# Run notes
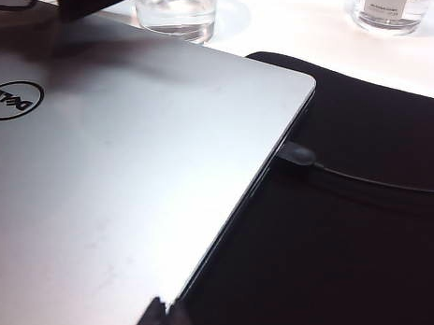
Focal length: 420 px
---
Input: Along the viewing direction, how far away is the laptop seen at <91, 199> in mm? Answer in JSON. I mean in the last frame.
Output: {"answer_mm": 207}
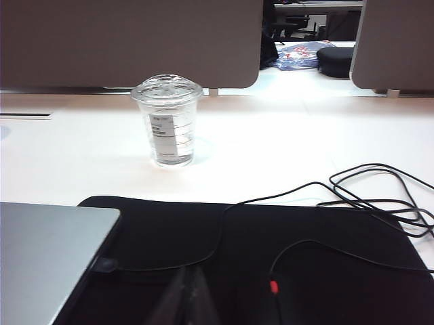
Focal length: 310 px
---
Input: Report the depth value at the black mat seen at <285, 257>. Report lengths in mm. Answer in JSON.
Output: {"answer_mm": 287}
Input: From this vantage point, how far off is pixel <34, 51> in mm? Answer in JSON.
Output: {"answer_mm": 683}
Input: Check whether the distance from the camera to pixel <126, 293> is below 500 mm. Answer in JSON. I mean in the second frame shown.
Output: {"answer": true}
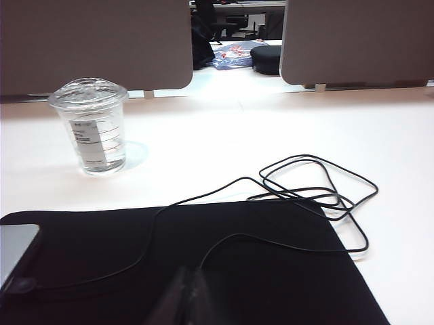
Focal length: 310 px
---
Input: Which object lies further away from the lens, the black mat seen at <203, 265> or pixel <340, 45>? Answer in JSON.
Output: {"answer": "pixel <340, 45>"}
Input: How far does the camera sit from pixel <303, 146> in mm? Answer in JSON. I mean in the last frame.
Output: {"answer_mm": 498}
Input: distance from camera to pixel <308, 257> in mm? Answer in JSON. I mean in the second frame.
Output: {"answer_mm": 287}
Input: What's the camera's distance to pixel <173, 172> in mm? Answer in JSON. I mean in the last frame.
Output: {"answer_mm": 432}
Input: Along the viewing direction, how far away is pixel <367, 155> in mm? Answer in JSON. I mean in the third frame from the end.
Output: {"answer_mm": 254}
